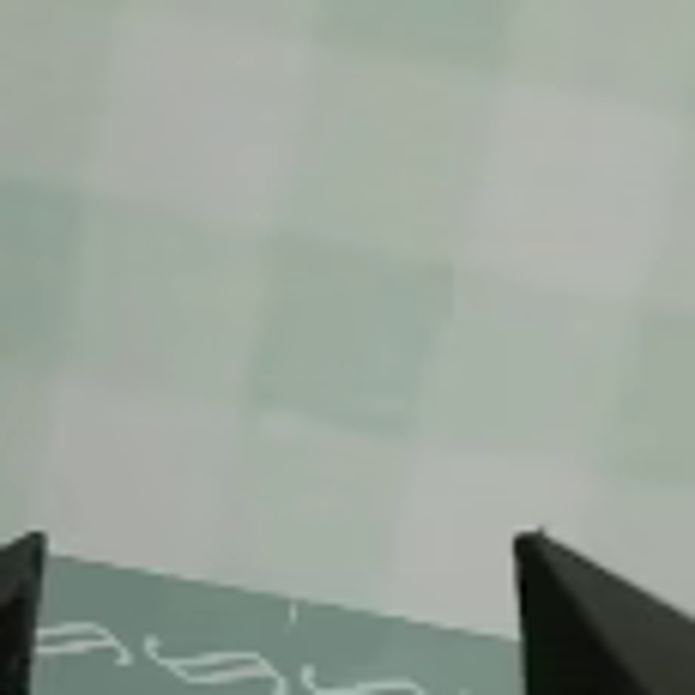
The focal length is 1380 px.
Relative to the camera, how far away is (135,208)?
28.9 cm

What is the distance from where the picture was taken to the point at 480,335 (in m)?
0.301

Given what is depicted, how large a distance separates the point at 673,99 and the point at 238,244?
3.78 inches

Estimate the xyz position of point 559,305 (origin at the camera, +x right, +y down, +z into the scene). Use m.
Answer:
(0.045, -0.009, 0.301)

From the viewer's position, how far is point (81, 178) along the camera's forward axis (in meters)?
0.286

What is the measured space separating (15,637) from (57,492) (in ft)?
0.408

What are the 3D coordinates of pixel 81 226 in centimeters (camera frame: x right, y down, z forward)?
(-5.6, -2.5, 28.8)

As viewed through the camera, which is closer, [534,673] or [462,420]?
[534,673]

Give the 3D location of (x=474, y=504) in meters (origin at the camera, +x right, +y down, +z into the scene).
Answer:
(0.028, 0.035, 0.309)

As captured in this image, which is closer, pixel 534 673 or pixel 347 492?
pixel 534 673

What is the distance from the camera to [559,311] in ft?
0.988

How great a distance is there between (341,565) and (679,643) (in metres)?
0.157

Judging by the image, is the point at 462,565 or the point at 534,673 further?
the point at 462,565

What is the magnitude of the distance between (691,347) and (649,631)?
0.152m

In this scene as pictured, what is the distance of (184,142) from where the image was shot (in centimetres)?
28.7

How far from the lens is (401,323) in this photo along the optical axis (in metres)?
0.299

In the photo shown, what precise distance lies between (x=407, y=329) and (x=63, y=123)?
0.085 m

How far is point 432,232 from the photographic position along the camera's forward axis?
0.295 meters

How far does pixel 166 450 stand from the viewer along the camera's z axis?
0.986 ft

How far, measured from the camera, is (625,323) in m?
0.303

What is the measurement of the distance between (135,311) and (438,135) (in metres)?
0.074
